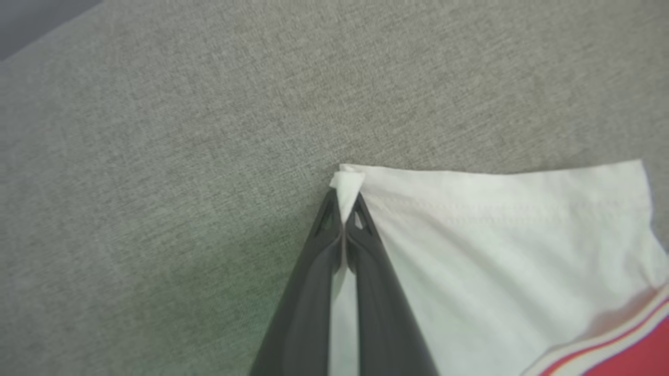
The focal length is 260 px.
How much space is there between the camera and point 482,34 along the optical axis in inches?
4.20

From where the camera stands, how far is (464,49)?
0.107 m

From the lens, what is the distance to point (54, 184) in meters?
0.095

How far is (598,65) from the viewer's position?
0.338 feet

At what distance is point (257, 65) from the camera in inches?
4.10

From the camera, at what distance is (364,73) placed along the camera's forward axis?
105 mm
